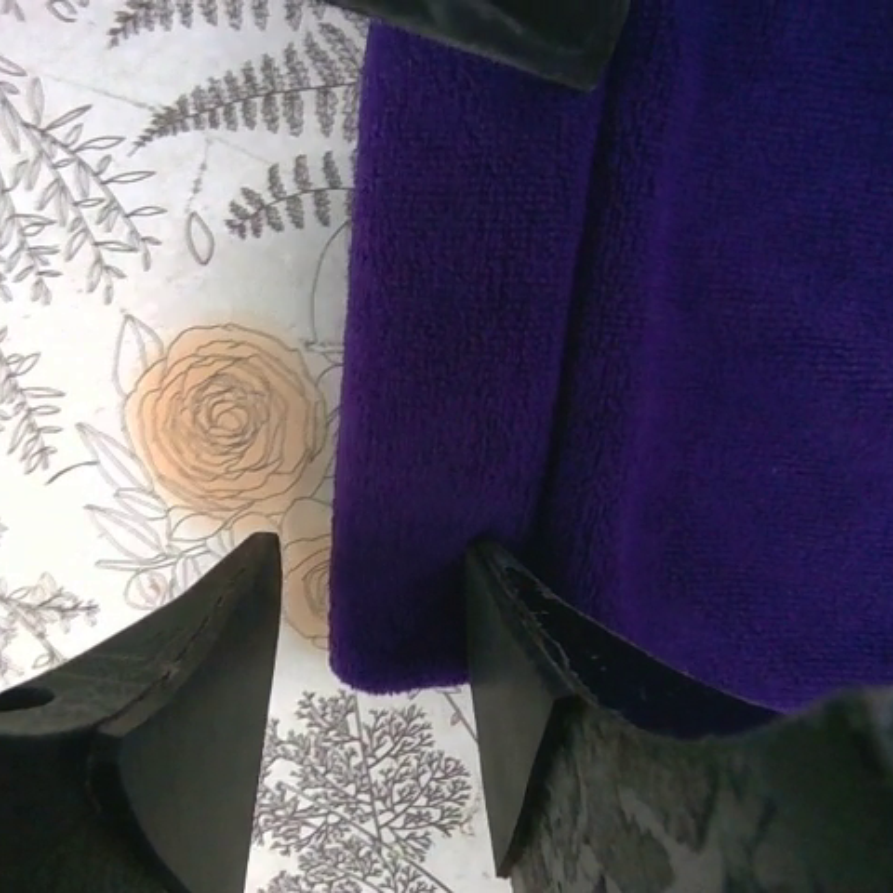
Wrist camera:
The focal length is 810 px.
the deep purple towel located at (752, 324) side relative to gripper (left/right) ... right
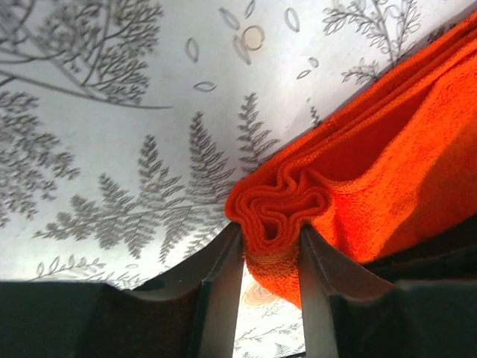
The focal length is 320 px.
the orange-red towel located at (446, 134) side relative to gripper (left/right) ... right
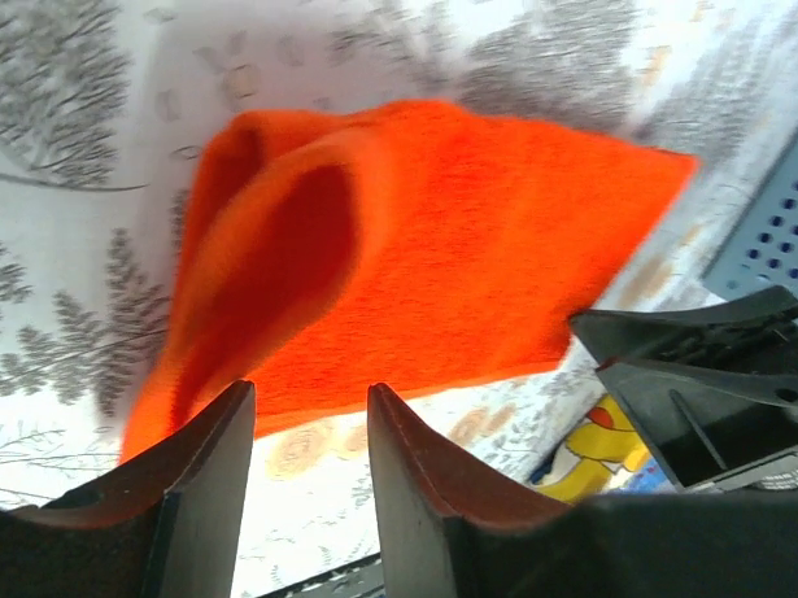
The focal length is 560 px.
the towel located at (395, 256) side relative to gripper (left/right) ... right
